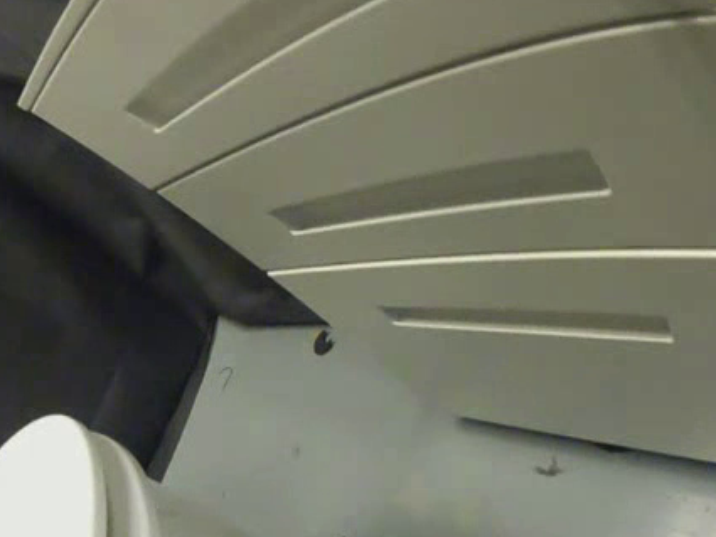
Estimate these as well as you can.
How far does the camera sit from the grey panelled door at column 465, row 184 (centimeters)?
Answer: About 25.4 cm
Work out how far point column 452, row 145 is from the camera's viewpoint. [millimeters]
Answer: About 232 mm
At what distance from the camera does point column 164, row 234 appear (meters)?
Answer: About 1.148 m
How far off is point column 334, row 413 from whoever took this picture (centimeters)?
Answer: About 79.4 cm
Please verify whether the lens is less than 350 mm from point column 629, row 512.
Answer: No
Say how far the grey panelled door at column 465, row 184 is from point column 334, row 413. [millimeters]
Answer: About 618 mm
